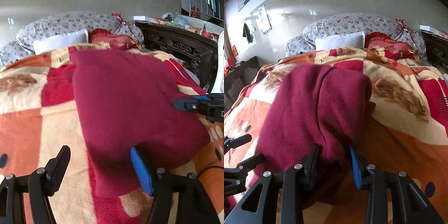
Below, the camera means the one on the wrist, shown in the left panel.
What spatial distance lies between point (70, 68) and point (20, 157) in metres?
0.333

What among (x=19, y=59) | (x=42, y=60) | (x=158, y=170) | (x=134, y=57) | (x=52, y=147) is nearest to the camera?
(x=158, y=170)

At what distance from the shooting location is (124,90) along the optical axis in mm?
157

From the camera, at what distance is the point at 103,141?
0.127 metres

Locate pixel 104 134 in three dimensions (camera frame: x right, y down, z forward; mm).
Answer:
(-8, 26, 130)

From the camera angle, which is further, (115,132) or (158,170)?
(115,132)

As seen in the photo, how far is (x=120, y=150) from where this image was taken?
12.5 centimetres

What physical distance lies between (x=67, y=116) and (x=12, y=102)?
0.156 meters

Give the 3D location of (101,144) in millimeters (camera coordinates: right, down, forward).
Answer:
(-11, 36, 127)

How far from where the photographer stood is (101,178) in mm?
116

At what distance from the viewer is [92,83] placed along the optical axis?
0.157m

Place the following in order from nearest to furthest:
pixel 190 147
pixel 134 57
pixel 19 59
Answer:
pixel 190 147 < pixel 134 57 < pixel 19 59

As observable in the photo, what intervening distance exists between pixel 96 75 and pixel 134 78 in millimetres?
58

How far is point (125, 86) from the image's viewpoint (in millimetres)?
161

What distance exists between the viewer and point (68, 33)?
679 millimetres

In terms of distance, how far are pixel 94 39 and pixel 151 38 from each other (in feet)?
2.211

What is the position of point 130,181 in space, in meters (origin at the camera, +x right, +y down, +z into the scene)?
(0.023, 0.079, 0.116)

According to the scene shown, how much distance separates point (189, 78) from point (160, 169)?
58.8 centimetres

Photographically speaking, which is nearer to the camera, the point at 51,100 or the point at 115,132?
the point at 115,132

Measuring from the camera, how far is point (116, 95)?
151 mm

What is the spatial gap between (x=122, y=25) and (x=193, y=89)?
0.865 meters

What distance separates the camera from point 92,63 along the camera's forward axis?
178mm

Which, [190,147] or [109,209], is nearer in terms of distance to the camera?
[109,209]
